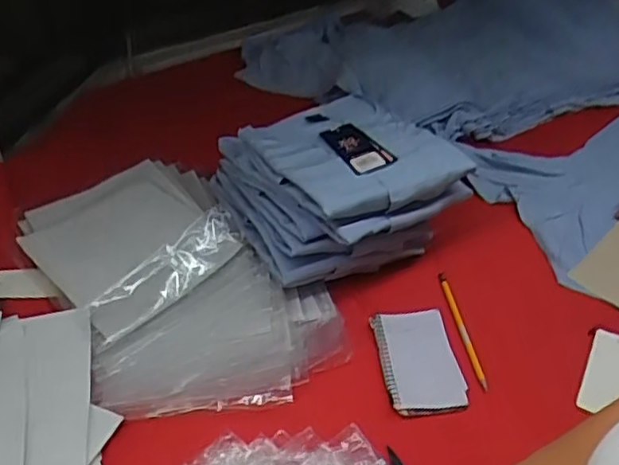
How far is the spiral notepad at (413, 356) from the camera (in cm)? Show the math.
Edges: (408, 312), (433, 414)
Actual size across the line of sight ≈ 12.3 cm
Size in pixels = √((433 − 408)² + (414 − 312)²) = 105 px
Focal length ≈ 630 px
Depth = focal length × actual size / size in pixels = 630 × 12.3 / 105 = 73.8 cm
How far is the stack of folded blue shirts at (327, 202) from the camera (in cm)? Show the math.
Edges: (237, 227), (468, 157)
Actual size across the line of sight ≈ 32.2 cm
Size in pixels = √((468 − 237)² + (227 − 157)²) = 241 px
Depth = focal length × actual size / size in pixels = 630 × 32.2 / 241 = 84.2 cm
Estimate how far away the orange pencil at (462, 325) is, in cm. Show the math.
Edges: (440, 272), (487, 391)
Actual size across the line of sight ≈ 15.8 cm
Size in pixels = √((487 − 440)² + (391 − 272)²) = 128 px
Depth = focal length × actual size / size in pixels = 630 × 15.8 / 128 = 77.8 cm
